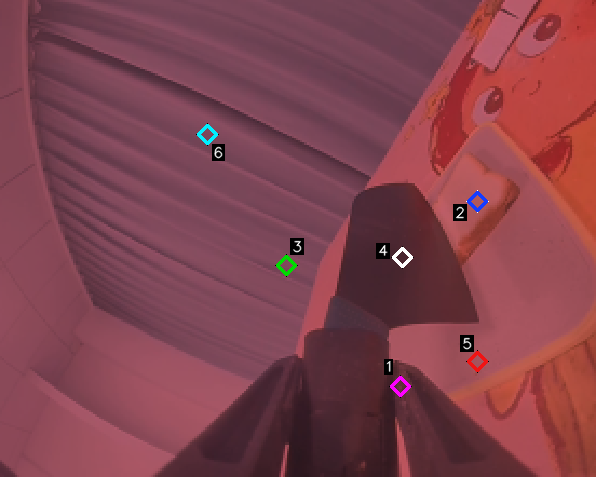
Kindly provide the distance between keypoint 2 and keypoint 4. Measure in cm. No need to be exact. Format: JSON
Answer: {"value_cm": 8}
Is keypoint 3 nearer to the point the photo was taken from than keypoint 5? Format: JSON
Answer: {"value": false}
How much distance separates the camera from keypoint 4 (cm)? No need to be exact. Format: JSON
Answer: {"value_cm": 12}
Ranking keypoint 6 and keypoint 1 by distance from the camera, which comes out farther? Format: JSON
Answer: {"value": "keypoint 6"}
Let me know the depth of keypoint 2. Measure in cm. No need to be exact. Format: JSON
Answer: {"value_cm": 15}
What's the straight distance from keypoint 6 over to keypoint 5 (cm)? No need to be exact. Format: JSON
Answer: {"value_cm": 129}
